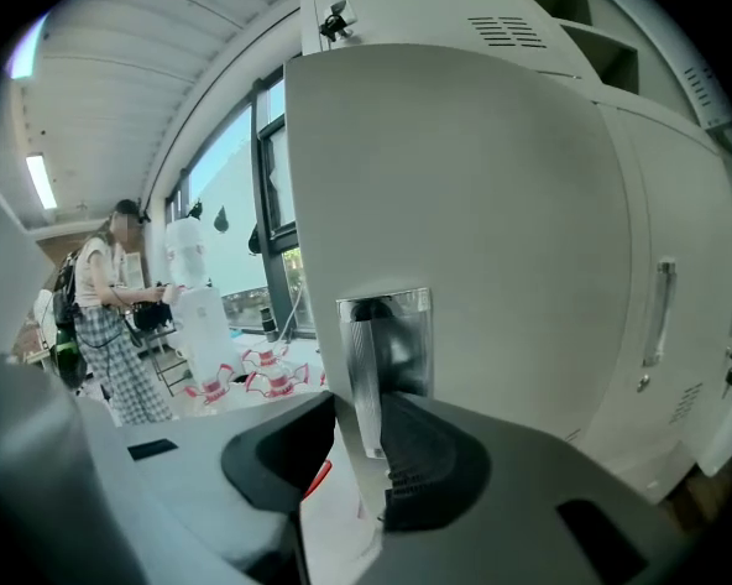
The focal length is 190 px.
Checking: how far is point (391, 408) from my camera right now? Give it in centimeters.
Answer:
I'd estimate 8.8 centimeters.
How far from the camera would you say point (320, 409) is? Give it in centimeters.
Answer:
It's about 8.5 centimeters away.
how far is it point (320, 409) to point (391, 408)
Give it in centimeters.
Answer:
About 3.7 centimeters.
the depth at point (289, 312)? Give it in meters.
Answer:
About 1.272 meters.
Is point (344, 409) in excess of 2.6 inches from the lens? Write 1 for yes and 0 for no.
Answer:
1
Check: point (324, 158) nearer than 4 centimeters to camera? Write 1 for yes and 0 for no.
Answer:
0
